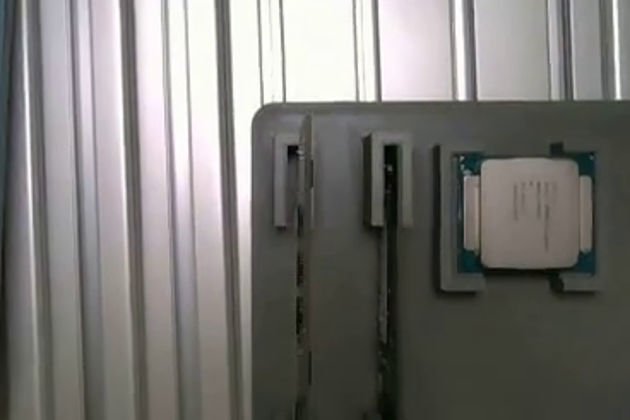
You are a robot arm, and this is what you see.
The depth at the square processor near (528, 208) is 0.256 m.
The breadth of the square processor near (528, 208) is about 0.050 m.
